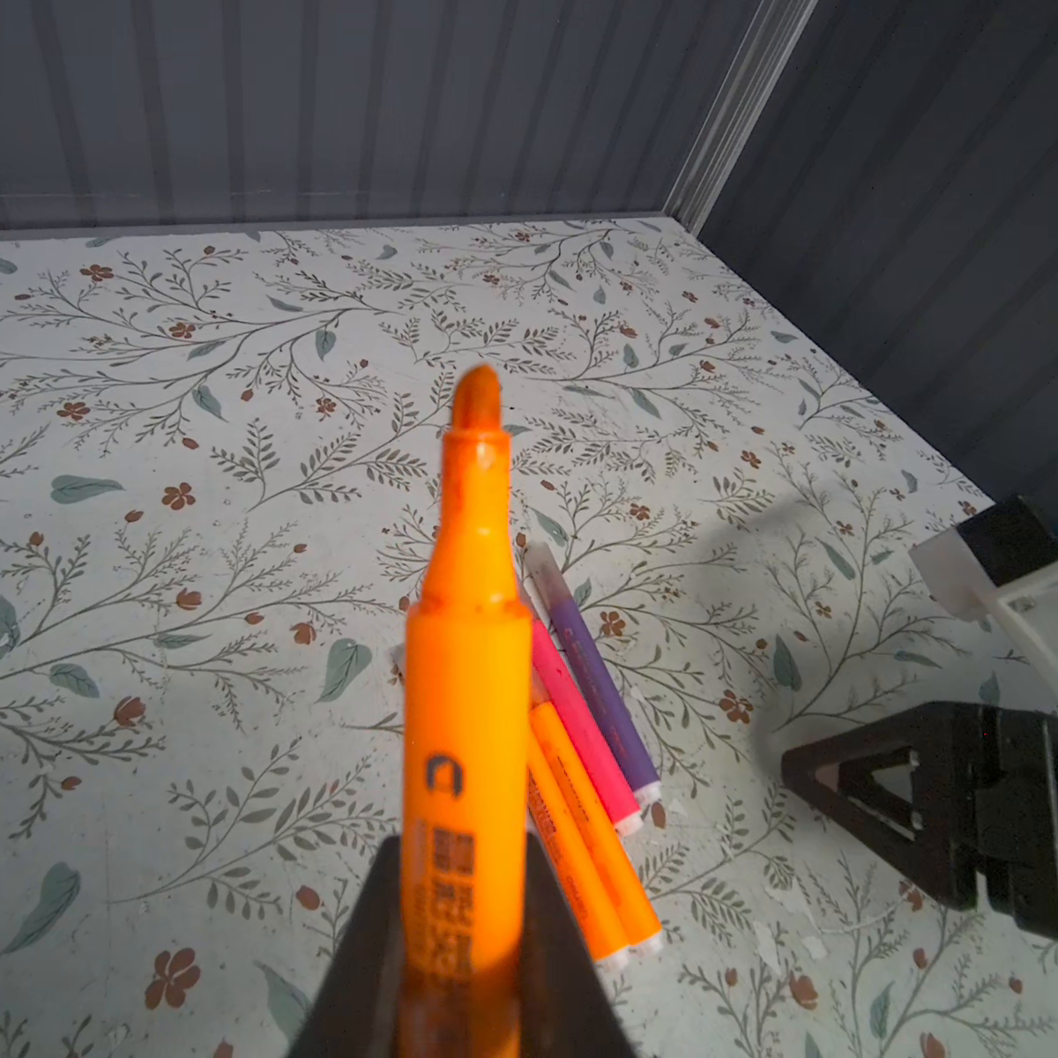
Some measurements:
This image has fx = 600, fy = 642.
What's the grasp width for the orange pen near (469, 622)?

1.4 centimeters

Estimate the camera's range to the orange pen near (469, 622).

6.5 centimeters

